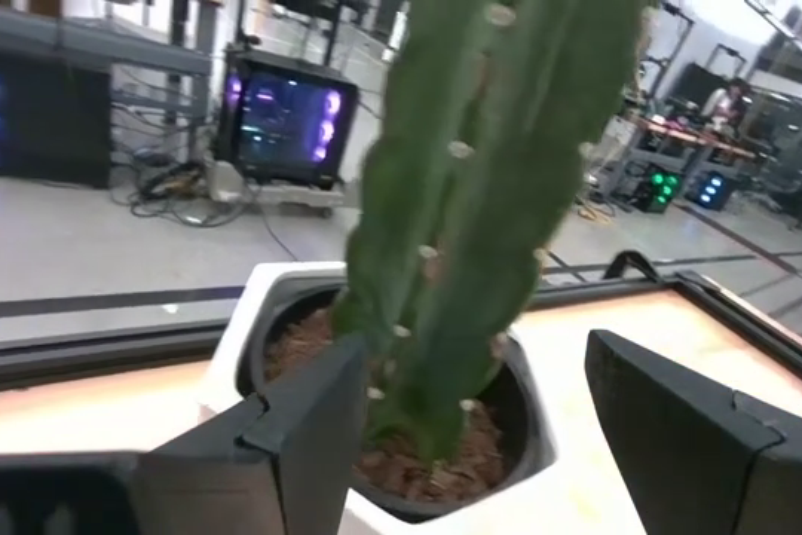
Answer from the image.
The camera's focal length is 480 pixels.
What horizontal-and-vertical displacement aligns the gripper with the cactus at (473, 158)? Left: 0.1 inches, then up: 1.6 inches.
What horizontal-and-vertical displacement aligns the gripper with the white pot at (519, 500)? Right: 0.6 inches, then down: 2.5 inches.
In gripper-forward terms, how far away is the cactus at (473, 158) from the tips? 0.9 inches.
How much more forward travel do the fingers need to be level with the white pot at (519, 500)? 0.8 inches.
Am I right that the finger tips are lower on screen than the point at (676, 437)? No.
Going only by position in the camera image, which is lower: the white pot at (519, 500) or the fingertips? The white pot at (519, 500).
